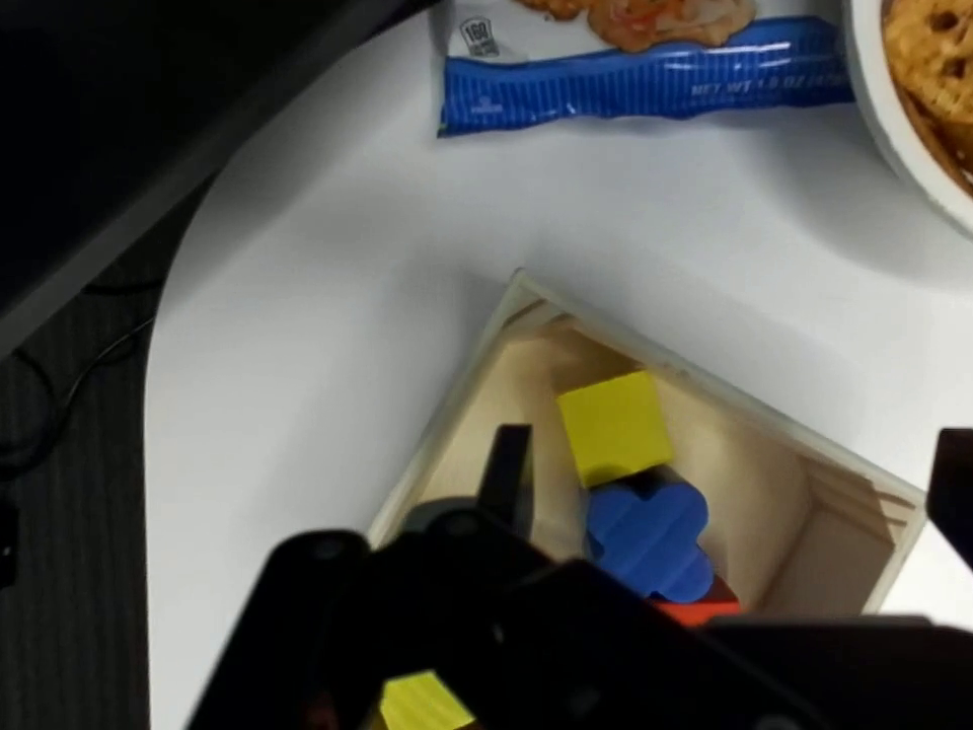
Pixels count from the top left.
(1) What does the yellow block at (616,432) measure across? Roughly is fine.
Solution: 3 centimetres.
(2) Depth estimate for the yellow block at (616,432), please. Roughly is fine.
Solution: 23 centimetres.
